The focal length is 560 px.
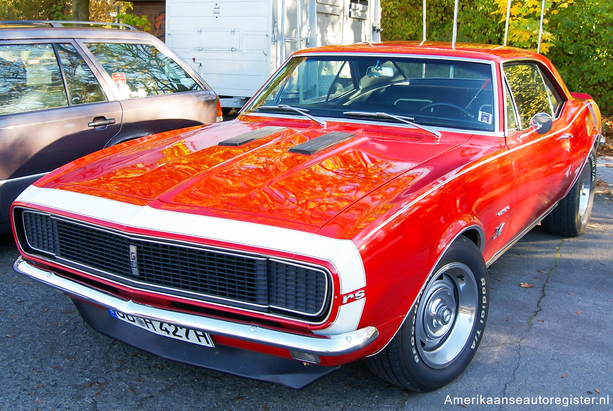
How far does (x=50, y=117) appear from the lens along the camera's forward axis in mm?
4492

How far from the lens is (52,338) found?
10.7ft

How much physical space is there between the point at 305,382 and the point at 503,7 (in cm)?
903

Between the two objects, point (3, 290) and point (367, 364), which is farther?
point (3, 290)

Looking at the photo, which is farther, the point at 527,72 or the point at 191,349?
the point at 527,72

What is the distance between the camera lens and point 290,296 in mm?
2189

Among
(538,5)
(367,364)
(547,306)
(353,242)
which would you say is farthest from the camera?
(538,5)

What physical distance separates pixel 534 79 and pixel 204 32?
6350 millimetres

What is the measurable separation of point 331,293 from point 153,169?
1325 millimetres

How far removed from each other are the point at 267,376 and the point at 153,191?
100 centimetres

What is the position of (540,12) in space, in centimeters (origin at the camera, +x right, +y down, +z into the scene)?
(395, -326, 942)

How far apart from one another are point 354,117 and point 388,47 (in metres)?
0.68

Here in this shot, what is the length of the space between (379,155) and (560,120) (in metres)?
2.05

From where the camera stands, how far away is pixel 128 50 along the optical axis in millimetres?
5281

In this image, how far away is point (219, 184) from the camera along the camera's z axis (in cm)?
264

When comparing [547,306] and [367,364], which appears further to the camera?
[547,306]

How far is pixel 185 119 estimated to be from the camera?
5.45 m

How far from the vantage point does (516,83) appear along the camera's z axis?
12.7ft

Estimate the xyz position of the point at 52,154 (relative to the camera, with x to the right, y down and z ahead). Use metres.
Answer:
(-2.04, -0.41, 4.48)

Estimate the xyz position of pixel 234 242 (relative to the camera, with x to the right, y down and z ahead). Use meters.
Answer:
(-0.29, 0.15, 2.20)

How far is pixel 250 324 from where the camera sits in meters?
2.26

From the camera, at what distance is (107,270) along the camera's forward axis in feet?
8.38

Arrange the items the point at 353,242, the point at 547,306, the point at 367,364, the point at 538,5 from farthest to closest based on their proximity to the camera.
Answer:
1. the point at 538,5
2. the point at 547,306
3. the point at 367,364
4. the point at 353,242
